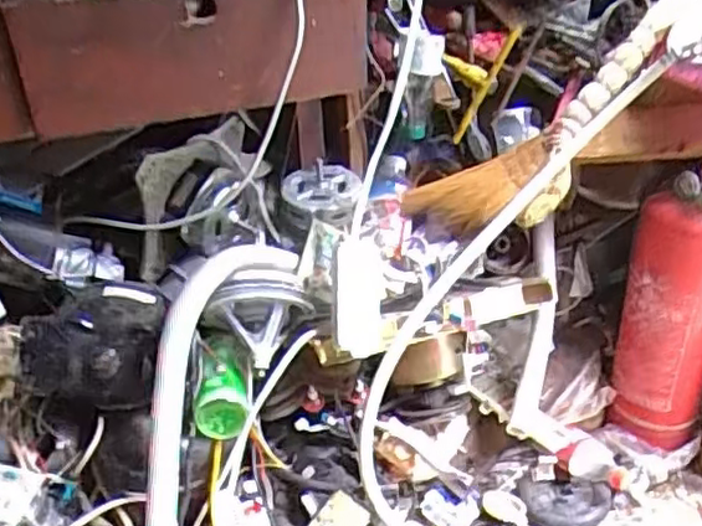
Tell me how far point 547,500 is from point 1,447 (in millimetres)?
753

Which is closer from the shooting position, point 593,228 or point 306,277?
point 306,277

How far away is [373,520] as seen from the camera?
1.068m

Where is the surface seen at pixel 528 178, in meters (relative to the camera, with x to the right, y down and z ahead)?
(0.253, -0.121, 1.132)

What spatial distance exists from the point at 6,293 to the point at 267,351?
1.089ft

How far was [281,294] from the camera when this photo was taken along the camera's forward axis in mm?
1021

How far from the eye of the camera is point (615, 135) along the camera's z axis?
1135 millimetres

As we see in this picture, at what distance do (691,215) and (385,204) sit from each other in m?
0.435

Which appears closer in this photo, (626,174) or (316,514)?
(316,514)

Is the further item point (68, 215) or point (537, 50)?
point (537, 50)

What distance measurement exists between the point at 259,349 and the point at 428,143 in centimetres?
45.5

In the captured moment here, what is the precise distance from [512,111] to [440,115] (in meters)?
0.115

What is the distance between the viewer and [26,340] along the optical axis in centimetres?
100.9

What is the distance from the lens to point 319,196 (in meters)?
1.124

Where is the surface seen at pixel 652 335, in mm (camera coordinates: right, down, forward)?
(436, 105, 1125)

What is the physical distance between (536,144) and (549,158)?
2.43 inches

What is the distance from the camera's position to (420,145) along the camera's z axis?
50.79 inches

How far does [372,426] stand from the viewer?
1091 mm

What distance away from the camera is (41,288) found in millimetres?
1060

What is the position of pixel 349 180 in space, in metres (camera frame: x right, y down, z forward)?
(-0.001, -0.115, 1.130)

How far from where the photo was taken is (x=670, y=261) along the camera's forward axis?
1.066 m
